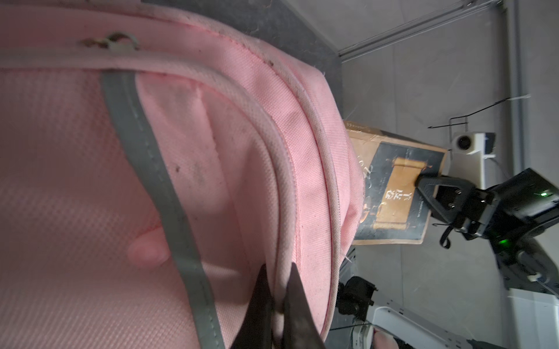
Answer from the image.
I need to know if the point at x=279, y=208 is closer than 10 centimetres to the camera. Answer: Yes.
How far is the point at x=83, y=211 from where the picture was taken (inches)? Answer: 2.7 inches.
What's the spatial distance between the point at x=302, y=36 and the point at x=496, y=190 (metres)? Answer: 0.540 metres.
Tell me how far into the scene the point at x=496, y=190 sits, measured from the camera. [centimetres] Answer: 28.8 centimetres.
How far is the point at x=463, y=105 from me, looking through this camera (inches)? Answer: 24.2 inches.
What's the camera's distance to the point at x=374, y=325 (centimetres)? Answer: 47.4 centimetres.
